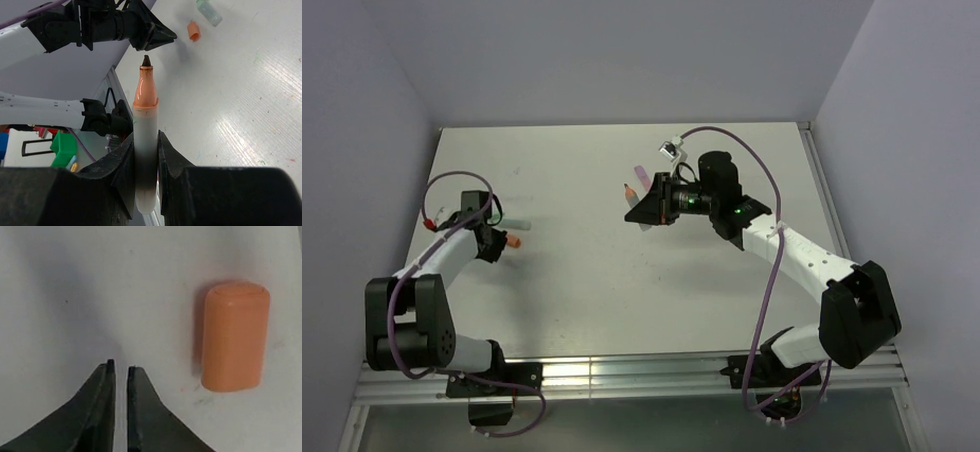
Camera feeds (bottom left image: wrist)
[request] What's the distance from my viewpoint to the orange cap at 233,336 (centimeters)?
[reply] 16.1 cm.
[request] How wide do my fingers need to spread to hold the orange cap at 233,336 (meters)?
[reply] 0.023 m.
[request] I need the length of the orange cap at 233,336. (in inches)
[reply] 1.6 in.
